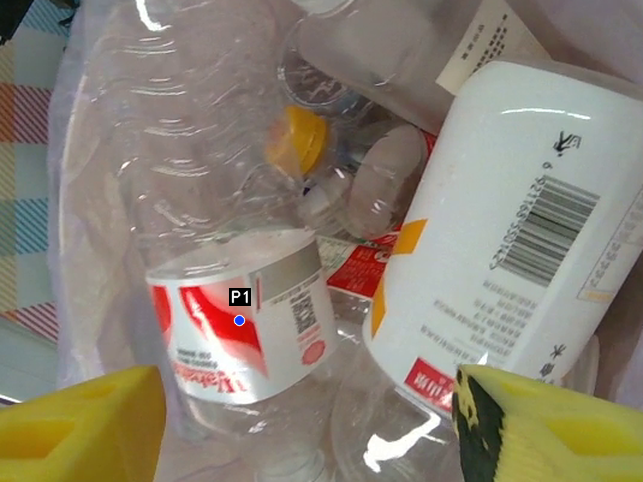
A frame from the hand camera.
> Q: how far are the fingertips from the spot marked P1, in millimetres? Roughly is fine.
76 mm
